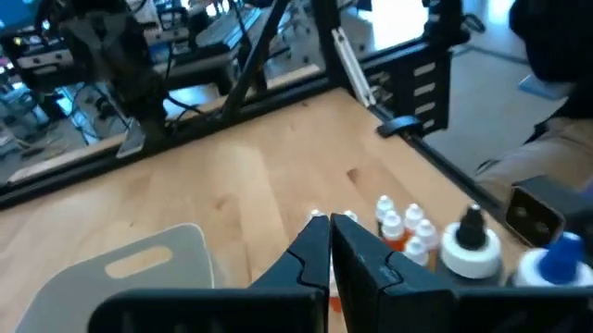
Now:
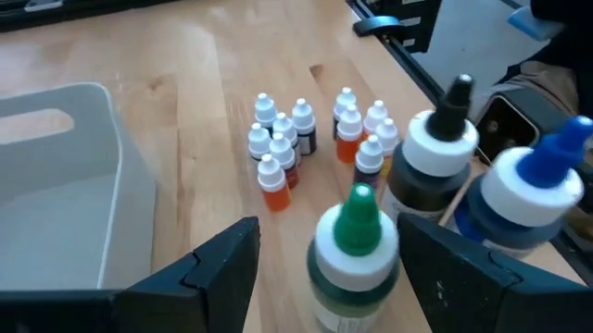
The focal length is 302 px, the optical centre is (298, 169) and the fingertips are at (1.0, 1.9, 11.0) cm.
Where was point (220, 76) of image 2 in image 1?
[272, 190]
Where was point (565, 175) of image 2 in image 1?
[576, 274]
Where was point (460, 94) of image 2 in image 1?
[473, 218]
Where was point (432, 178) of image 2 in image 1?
[471, 280]
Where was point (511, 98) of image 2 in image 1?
[530, 188]
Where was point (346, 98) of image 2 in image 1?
[384, 204]
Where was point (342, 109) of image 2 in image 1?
[383, 213]
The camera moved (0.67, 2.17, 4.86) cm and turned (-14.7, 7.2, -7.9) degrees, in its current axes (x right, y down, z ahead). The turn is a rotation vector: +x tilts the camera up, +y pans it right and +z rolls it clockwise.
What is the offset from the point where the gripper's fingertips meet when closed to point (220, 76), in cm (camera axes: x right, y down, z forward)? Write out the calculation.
Match in image 1: (272, 190)
Lens distortion: small
Corrected for the turn = (272, 190) rotated by (14.7, -7.2, 7.9) degrees = (235, 105)
Disparity in y = 105 - 76 = 29 px
Pixels from centre = 105 - 169 = -64 px
Depth = (focal length · move down - pixels from centre · move ahead) / disparity = (302 · 2.17 - (-64) · 4.86) / 29 = (655.34 - (-311.04)) / 29 = 966.38 / 29 = 33.3 cm
Right of the camera ≈ -8.7 cm
Down from the camera ≈ -10.4 cm
From the fingertips = (right, down, depth) - fingertips = (-8.7, -10.4, 33.3) - (1.0, 1.9, 11.0) = (-9.7, -12.3, 22.3) cm
Would closing now pinch that exact spot? no
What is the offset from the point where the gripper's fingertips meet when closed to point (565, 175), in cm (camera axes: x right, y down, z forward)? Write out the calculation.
Match in image 1: (576, 274)
Lens distortion: small
Corrected for the turn = (576, 274) rotated by (14.7, -7.2, 7.9) degrees = (490, 216)
Disparity in x = 490 - 565 = -75 px
Pixels from centre = 490 - 298 = 192 px
Depth = (focal length · move right - pixels from centre · move ahead) / disparity = (302 · 0.67 - 192 · 4.86) / (-75) = (202.34 - 933.12) / (-75) = -730.78 / (-75) = 9.7 cm
Right of the camera ≈ 8.8 cm
Down from the camera ≈ 0.2 cm
From the fingertips = (right, down, depth) - fingertips = (8.8, 0.2, 9.7) - (1.0, 1.9, 11.0) = (7.8, -1.7, -1.3) cm
Would closing now pinch that exact spot? no
